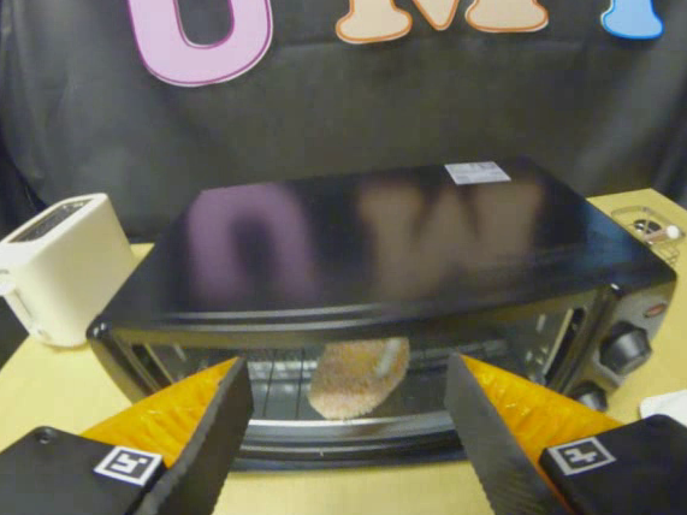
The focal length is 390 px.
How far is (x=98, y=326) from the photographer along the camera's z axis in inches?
7.04

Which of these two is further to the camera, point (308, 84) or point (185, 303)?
point (308, 84)

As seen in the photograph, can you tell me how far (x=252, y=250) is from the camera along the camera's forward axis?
23.7 centimetres

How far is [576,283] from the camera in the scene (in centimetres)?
17.1

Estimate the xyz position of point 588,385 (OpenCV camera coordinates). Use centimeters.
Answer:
(16.6, 10.8, 22.1)

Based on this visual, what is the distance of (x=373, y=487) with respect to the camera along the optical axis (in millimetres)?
261

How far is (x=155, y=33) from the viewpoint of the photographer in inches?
19.48

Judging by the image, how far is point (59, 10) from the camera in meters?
0.445

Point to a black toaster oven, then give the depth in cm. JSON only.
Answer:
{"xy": [403, 244], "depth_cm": 22.6}

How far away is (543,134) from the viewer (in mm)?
588

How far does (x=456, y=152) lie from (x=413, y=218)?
1.400ft

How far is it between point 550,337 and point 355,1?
561 millimetres

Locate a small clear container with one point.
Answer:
(647, 224)

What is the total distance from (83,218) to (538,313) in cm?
51.6

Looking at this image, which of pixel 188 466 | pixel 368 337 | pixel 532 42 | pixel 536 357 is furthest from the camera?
pixel 532 42

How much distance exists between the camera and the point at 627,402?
277 mm

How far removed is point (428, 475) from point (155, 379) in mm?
220

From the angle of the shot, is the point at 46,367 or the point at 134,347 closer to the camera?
the point at 134,347

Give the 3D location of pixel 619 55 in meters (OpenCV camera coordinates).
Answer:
(0.493, -0.389, 0.480)

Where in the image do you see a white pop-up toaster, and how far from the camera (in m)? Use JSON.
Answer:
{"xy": [60, 267], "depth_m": 0.386}
